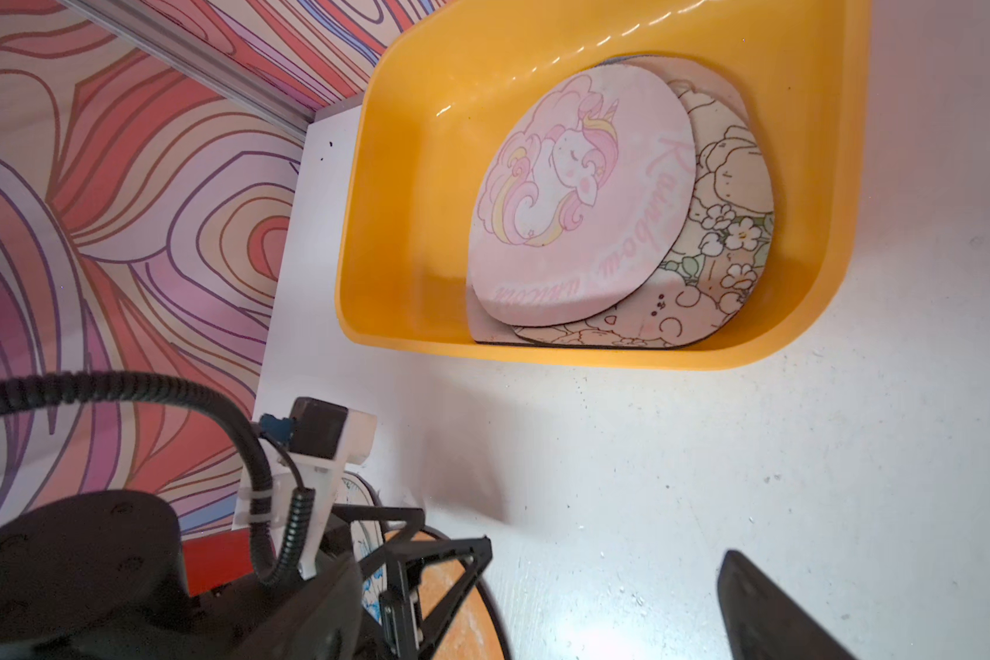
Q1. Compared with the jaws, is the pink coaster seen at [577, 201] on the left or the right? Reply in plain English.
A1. The lateral correction needed for the pink coaster seen at [577, 201] is to the right.

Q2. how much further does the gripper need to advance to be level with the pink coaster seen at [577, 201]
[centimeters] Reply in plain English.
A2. Measured along the approach axis, the fingertips are short of the pink coaster seen at [577, 201] by 22.0cm.

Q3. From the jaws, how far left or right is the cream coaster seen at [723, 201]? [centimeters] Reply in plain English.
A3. The lateral move that lines the hand up with the cream coaster seen at [723, 201] is 9.8cm right.

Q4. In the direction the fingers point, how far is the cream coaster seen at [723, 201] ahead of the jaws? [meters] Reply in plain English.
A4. In the gripper's forward direction, the gap from the tips to the cream coaster seen at [723, 201] measures 0.174m.

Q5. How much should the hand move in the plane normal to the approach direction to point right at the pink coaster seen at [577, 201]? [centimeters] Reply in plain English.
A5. The sideways and vertical offset from the gripper's axis to the pink coaster seen at [577, 201] is 1.8cm right and 5.3cm up.

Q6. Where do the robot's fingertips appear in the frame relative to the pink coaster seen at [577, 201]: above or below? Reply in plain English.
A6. The robot's fingertips appear below the pink coaster seen at [577, 201] in the frame.

